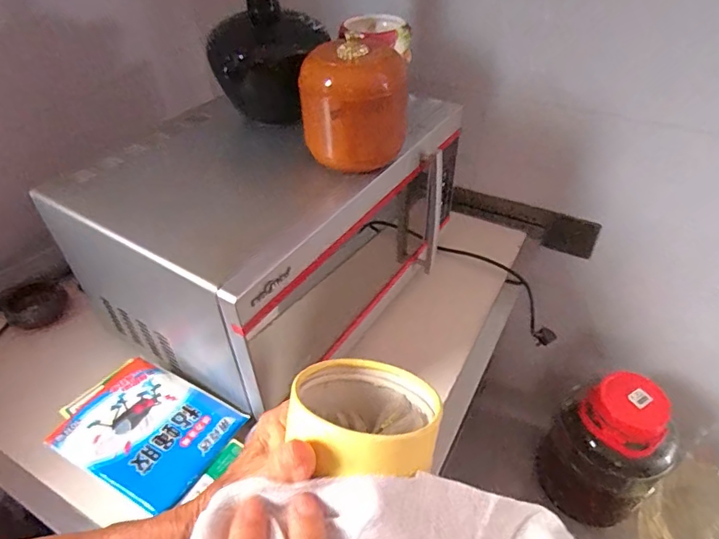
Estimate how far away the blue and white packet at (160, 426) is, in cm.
60.5
